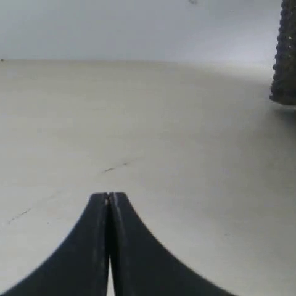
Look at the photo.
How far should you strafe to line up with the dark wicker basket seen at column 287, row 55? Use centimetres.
Maybe 24.4 cm to the right.
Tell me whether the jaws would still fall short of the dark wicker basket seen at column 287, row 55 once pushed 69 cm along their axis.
No
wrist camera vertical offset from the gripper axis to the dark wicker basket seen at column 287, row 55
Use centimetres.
Moving 2.7 cm up aligns it.
